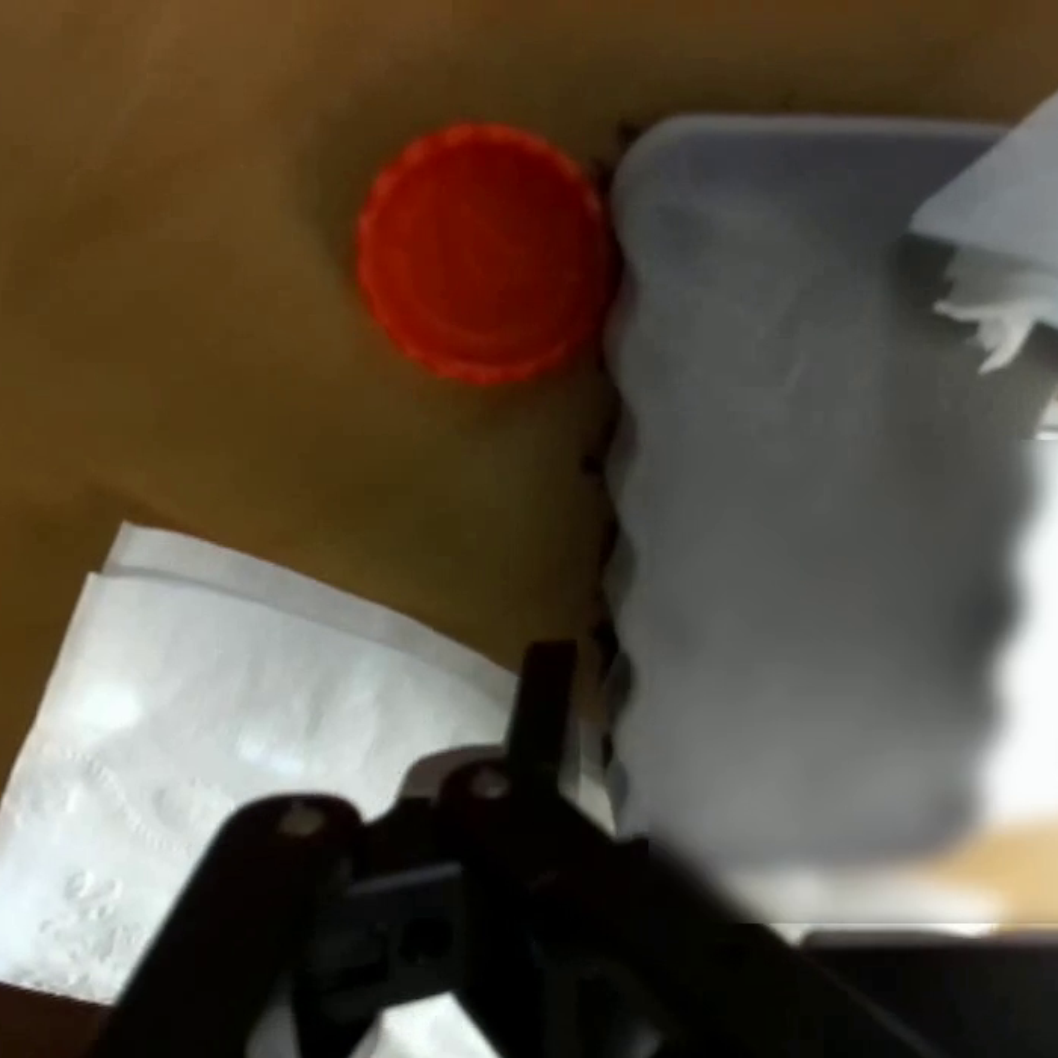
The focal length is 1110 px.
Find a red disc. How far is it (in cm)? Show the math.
Position in the image: (485, 254)
Edges: (485, 124), (485, 383)
Size in pixels = 383 - 124 = 259 px
True size ≈ 3.2 cm
Depth = focal length * true size / size in pixels = 1110 * 3.2 / 259 = 13.7 cm
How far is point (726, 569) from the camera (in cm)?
14.3
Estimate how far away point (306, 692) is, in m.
0.171
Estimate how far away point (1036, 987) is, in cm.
9.0
